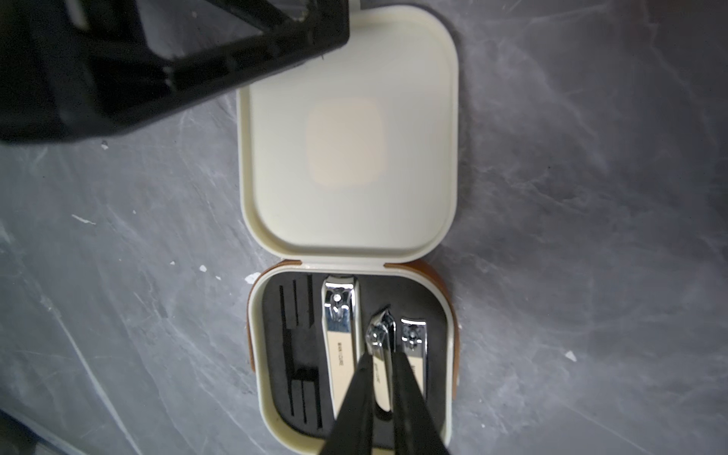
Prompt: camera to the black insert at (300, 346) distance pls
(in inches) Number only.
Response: 5.5

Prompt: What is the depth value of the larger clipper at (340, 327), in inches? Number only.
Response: 5.0

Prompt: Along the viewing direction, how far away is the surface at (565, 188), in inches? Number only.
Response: 4.7

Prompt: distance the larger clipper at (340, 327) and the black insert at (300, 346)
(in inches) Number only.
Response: 1.2

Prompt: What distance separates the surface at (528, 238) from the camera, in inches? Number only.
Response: 4.9

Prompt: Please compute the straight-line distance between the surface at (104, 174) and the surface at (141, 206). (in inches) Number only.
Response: 1.2

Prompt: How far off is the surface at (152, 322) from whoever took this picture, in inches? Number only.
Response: 6.8

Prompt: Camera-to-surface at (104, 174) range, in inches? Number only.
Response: 6.2

